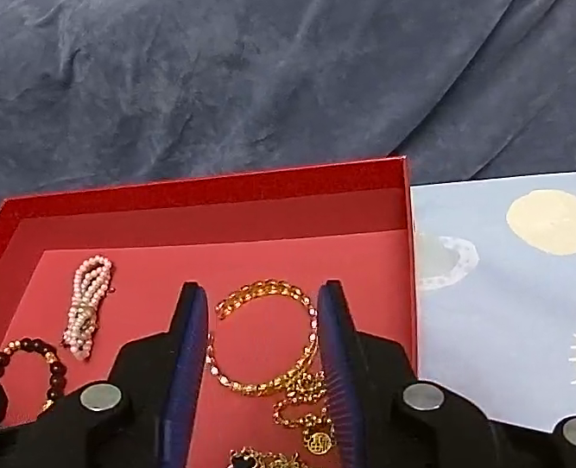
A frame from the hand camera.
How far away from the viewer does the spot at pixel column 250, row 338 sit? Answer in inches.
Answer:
9.9
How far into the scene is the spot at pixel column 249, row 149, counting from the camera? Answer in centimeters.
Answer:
73.8
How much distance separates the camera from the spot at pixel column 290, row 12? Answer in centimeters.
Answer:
62.5
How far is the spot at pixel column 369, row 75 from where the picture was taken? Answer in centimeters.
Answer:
65.0
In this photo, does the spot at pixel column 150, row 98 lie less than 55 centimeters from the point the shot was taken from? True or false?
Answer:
False.
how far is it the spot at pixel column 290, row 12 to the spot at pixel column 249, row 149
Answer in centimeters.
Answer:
20.3
